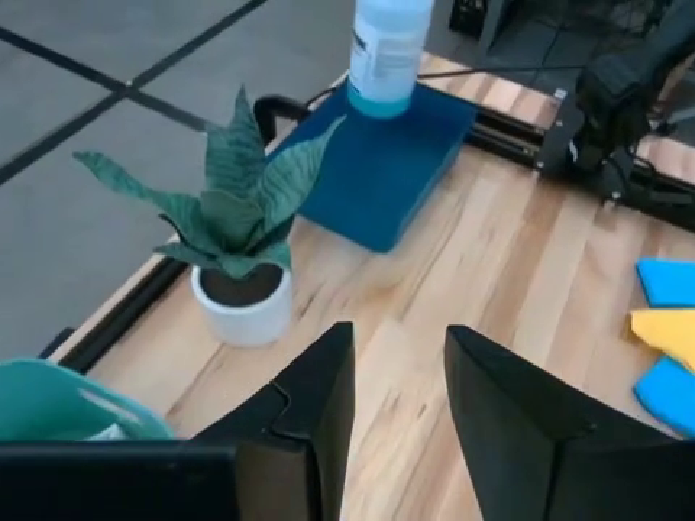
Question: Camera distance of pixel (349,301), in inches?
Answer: 21.1 in

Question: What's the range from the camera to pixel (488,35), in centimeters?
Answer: 219.2 cm

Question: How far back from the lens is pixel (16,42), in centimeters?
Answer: 232.8 cm

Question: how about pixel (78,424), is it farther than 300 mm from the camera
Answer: Yes

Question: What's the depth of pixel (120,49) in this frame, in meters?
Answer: 2.312 m

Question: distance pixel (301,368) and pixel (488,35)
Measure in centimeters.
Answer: 246.7 cm

